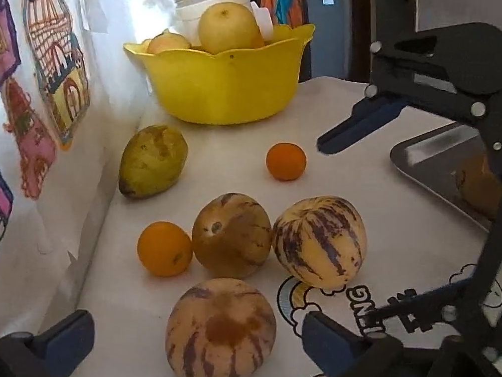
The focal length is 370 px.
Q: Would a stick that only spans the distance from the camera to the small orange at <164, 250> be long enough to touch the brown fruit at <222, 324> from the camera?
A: yes
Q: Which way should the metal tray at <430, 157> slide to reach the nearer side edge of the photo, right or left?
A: right
